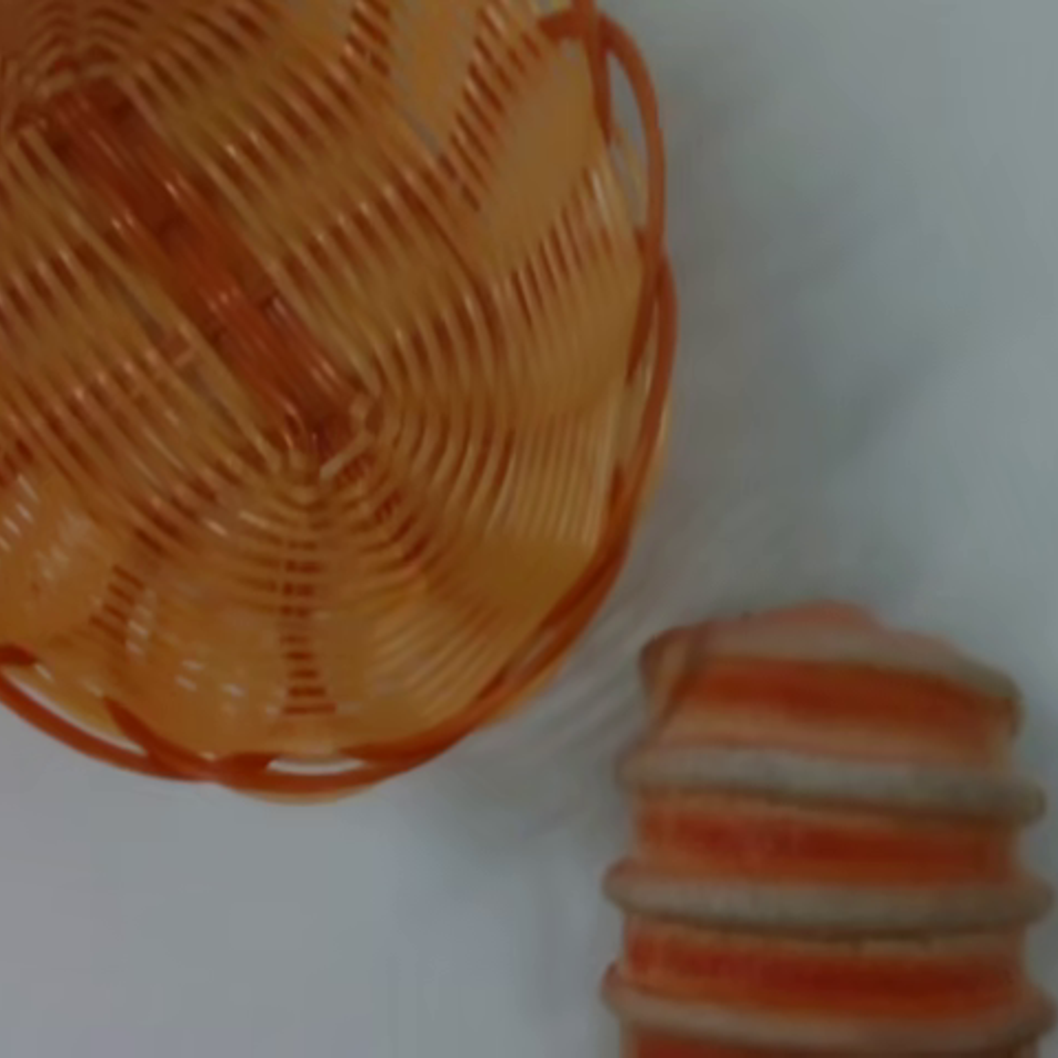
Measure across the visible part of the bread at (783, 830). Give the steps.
Actual size ≈ 5.3 cm
Edges: (631, 830), (1026, 830)
Size in the image = 1026 - 631 = 395 px
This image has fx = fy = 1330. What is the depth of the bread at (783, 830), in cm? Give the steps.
Depth = focal length * actual size / size in the image = 1330 * 5.3 / 395 = 17.8 cm
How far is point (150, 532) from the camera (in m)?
0.21
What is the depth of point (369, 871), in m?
0.21
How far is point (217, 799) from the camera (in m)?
0.21
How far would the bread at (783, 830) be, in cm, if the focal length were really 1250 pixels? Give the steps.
Depth = focal length * actual size / size in the image = 1250 * 5.3 / 395 = 16.8 cm
